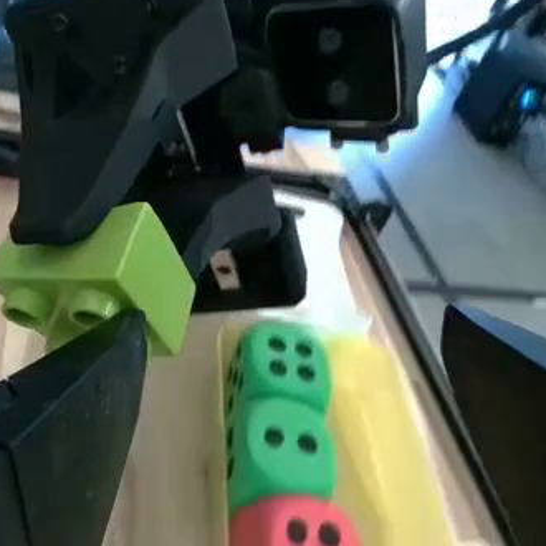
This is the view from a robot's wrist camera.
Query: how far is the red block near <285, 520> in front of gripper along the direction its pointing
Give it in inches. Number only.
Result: 7.0
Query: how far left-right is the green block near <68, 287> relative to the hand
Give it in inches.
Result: left by 1.8
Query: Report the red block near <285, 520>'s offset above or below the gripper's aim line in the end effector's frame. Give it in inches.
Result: down by 9.6
